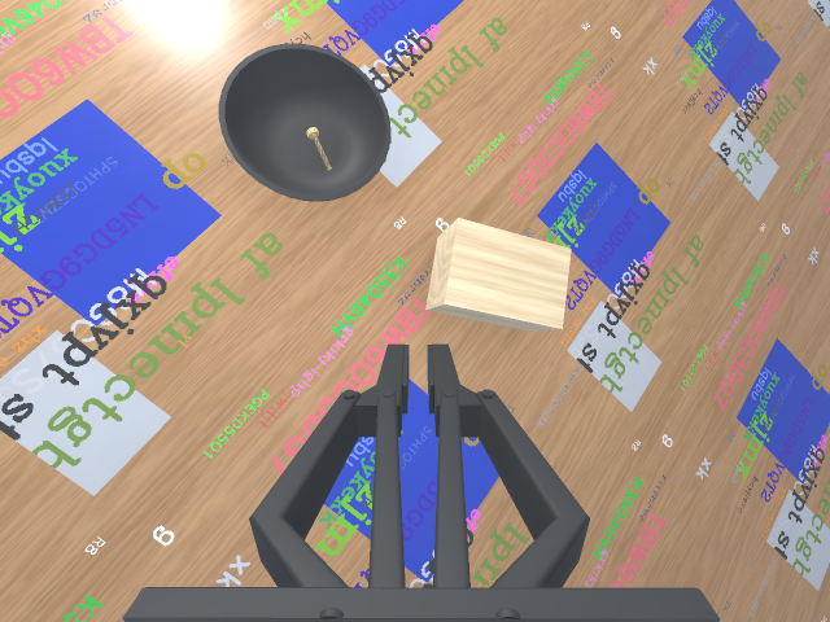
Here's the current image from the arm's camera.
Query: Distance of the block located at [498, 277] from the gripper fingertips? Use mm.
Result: around 66 mm
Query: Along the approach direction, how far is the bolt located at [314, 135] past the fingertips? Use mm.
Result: around 76 mm
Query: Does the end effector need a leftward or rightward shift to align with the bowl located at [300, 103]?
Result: left
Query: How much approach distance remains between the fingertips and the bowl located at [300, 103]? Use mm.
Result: around 88 mm
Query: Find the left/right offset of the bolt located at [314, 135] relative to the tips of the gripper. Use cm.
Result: 6.3 cm to the left
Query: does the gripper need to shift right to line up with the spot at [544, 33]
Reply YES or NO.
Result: YES
